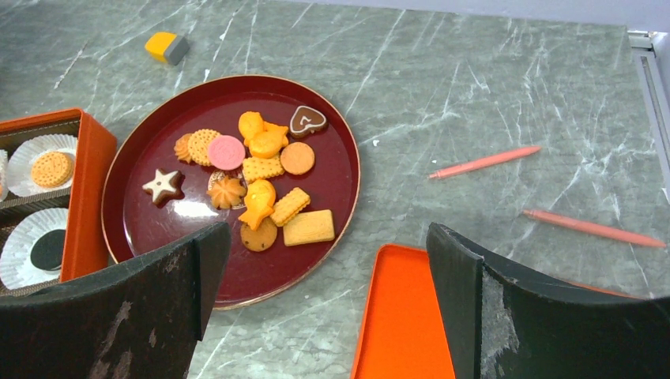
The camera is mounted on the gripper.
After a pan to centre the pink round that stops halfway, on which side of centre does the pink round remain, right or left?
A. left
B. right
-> A. left
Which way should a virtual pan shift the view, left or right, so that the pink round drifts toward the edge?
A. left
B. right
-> B. right
